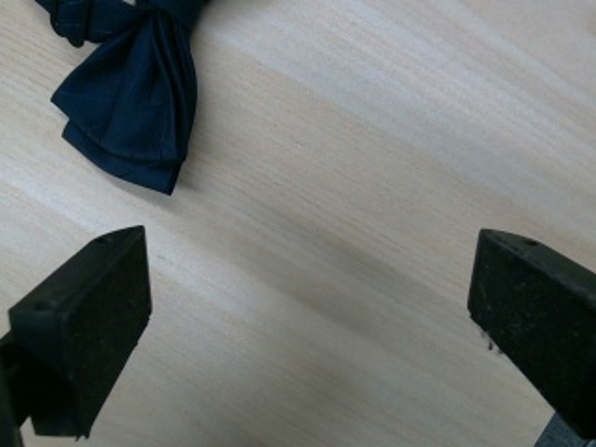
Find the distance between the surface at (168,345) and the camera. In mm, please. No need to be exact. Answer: ~150 mm.
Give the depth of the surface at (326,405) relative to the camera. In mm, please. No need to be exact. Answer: ~151 mm.
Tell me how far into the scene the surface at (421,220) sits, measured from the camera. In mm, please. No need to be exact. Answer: ~146 mm.
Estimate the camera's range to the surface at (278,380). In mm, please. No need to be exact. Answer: ~151 mm.
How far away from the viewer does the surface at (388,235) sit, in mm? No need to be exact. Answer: ~146 mm.
